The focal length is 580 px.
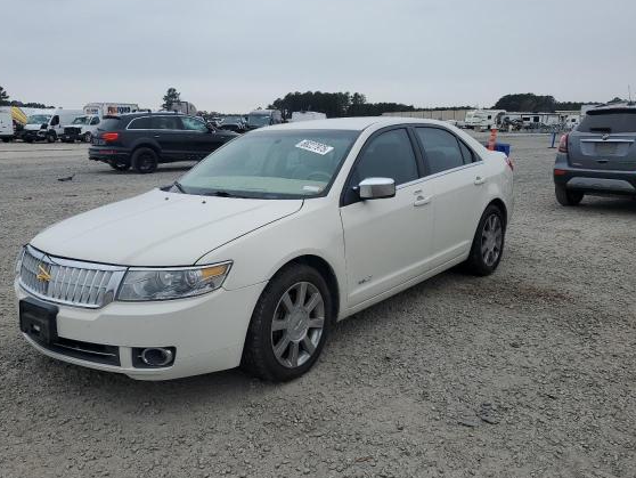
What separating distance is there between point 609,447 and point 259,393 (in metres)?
1.84

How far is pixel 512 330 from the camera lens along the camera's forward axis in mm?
4322

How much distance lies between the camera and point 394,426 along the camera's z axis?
9.97 ft

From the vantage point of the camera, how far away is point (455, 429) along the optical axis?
302 cm

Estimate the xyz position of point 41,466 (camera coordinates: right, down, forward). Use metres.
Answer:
(-1.31, 1.07, 2.68)

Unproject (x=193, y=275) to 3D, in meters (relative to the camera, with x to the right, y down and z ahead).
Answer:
(-0.65, 0.19, 2.97)

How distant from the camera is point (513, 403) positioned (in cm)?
328

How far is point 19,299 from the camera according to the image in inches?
131

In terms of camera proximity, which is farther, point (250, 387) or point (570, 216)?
point (570, 216)

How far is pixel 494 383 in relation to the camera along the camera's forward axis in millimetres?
3507

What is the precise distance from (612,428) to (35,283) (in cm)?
324

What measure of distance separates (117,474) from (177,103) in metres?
49.2

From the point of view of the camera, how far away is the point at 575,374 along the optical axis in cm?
362

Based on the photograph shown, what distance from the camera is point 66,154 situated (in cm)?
2557

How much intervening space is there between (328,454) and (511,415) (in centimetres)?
105

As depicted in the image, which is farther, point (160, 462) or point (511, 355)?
point (511, 355)

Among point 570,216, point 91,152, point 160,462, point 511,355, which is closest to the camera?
point 160,462

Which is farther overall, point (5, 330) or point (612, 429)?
point (5, 330)

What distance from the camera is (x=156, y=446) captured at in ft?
9.36

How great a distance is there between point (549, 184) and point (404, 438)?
11897 mm

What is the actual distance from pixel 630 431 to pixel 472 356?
3.49 ft

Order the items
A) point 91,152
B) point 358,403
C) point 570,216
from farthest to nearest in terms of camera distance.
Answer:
point 91,152
point 570,216
point 358,403

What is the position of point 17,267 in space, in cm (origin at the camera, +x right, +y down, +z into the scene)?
(-191, 18, 361)
